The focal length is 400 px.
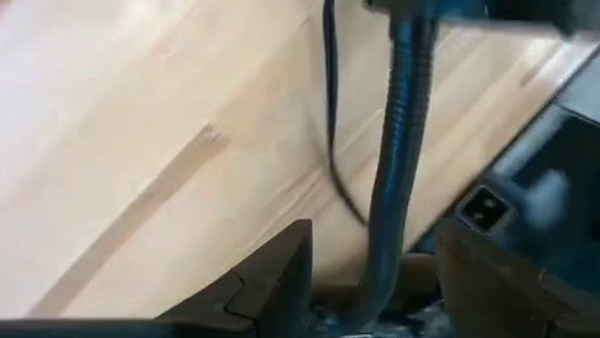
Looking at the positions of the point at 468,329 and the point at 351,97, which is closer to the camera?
the point at 468,329

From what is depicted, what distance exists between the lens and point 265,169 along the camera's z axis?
26.5 centimetres

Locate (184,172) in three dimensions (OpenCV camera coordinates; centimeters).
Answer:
(-6.4, 0.2, 23.3)

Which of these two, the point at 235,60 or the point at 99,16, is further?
the point at 235,60

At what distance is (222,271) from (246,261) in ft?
0.757

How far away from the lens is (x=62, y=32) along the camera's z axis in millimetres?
166

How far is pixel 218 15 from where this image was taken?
0.194 metres

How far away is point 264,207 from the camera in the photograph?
0.284 metres

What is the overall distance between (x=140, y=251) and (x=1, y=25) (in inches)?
5.48

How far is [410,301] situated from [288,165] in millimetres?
174

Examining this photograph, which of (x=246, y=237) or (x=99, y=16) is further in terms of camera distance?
(x=246, y=237)

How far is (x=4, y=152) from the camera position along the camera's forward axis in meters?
0.180

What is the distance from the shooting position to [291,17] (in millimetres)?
214

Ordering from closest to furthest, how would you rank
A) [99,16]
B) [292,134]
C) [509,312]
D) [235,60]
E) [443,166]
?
[509,312]
[99,16]
[235,60]
[292,134]
[443,166]

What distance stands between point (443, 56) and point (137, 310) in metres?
0.283

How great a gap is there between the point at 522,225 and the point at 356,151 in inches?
9.14

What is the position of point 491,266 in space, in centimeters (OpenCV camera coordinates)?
(3.6, 1.9, 7.2)

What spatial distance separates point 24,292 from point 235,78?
158 mm

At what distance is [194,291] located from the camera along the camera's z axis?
11.62 inches

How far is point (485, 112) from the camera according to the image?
379 millimetres

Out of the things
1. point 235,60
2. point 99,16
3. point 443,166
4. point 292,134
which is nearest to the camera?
point 99,16

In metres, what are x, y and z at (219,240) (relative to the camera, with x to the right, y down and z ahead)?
(-0.054, 0.049, 0.280)

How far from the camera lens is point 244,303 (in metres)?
0.063
